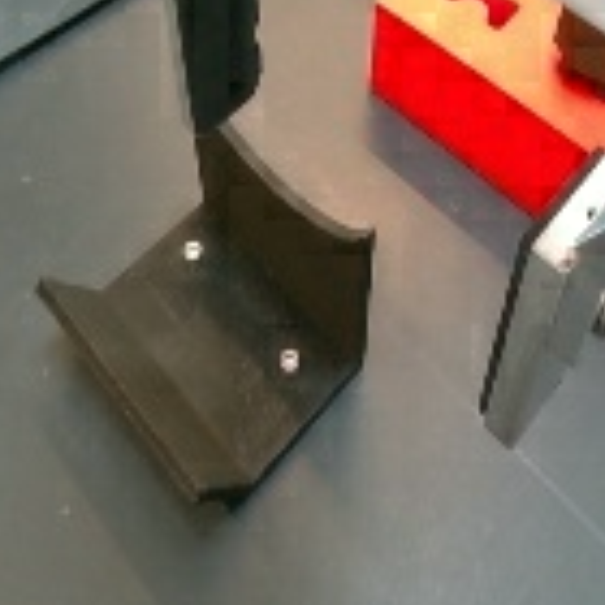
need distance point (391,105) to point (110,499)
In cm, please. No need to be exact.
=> 25 cm
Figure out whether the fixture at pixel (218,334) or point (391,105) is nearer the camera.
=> The fixture at pixel (218,334)
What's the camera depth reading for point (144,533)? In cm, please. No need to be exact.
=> 30 cm
